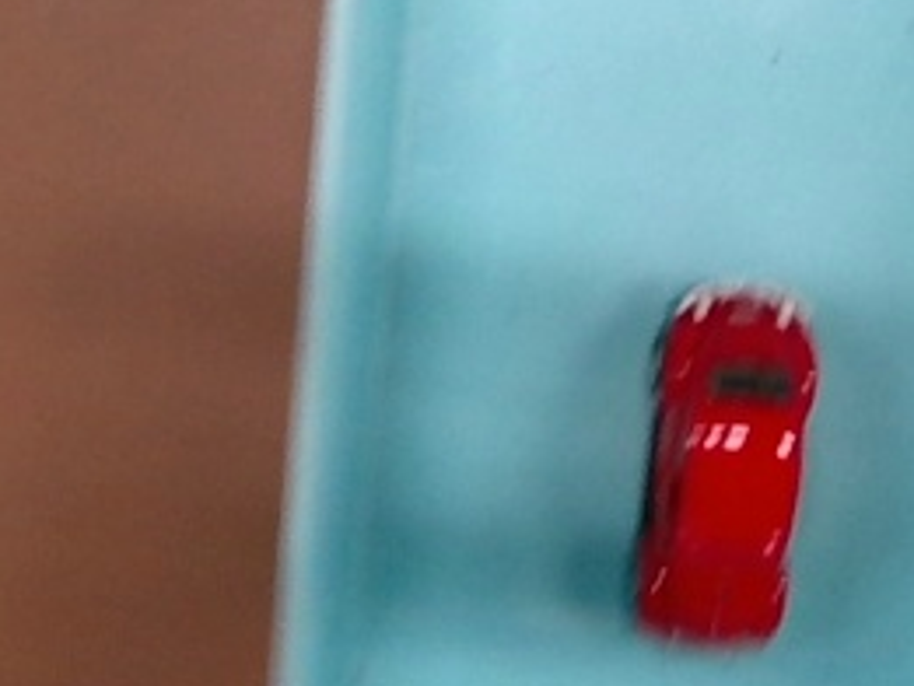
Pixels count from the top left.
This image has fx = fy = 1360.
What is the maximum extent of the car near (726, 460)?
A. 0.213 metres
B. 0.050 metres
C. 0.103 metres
C
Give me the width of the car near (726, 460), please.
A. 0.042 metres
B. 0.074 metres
A
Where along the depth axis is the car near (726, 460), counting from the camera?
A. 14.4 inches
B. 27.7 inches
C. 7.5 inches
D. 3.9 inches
A
